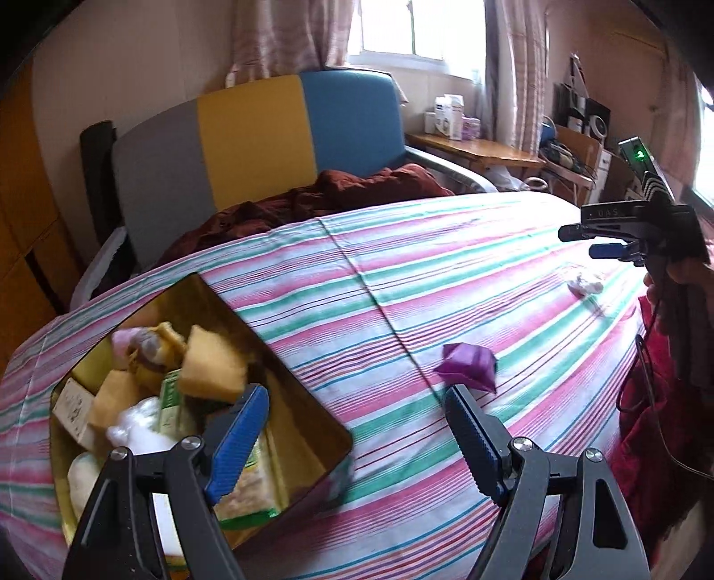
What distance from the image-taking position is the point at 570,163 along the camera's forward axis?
115.3 cm

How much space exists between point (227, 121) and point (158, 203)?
37.4cm

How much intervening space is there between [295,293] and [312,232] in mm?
159

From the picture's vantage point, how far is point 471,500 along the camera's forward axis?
153 millimetres

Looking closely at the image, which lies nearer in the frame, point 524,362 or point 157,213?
point 524,362

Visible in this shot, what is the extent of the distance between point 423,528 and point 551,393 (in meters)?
0.175

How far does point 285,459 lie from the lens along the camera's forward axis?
19.0cm

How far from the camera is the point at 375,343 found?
0.269 meters

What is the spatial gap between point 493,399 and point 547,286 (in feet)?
0.746

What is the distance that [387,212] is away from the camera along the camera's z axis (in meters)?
0.493

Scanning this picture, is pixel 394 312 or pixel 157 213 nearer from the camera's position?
pixel 394 312

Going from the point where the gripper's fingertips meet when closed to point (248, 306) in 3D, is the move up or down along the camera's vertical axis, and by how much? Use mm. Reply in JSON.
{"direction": "up", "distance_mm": 43}

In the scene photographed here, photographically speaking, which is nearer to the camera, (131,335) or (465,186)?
(131,335)

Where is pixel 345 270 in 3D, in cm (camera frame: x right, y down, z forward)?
(-1.3, -5.6, 36.2)

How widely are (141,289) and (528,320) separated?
1.934ft

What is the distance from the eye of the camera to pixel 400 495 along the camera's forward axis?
16.4 centimetres

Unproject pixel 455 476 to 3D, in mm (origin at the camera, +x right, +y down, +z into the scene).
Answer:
(75, 122, 170)

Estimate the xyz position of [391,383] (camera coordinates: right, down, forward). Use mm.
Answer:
(32, 62, 235)

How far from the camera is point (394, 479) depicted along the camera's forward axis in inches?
6.80

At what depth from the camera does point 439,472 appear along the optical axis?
173 mm

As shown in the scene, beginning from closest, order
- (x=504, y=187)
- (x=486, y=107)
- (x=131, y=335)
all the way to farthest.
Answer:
1. (x=131, y=335)
2. (x=504, y=187)
3. (x=486, y=107)

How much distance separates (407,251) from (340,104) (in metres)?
0.787

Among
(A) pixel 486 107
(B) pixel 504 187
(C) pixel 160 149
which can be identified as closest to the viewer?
(C) pixel 160 149

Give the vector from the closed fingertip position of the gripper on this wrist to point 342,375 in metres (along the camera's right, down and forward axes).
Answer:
(-0.011, 0.022, 0.113)

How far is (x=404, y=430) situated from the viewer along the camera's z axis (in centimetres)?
20.2

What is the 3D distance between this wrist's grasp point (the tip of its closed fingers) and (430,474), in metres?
0.110

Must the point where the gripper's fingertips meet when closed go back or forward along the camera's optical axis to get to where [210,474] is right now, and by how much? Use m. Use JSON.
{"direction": "back", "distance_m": 0.069}
